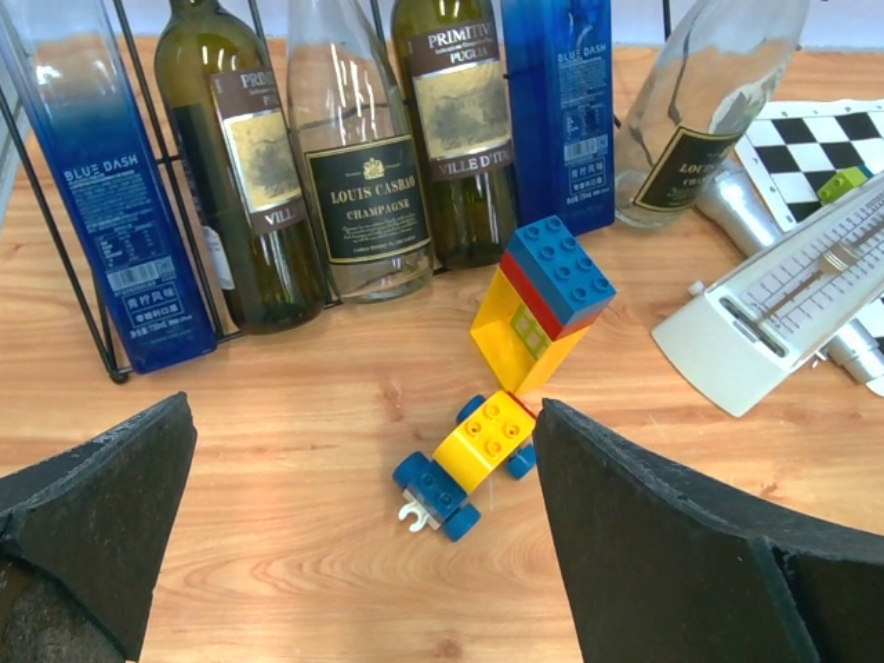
the green wine bottle at pixel (217, 82) distance from fingertips (centimeters):
29.2
finger-to-blue bottle at pixel (54, 33) gap (centimeters):
31.7
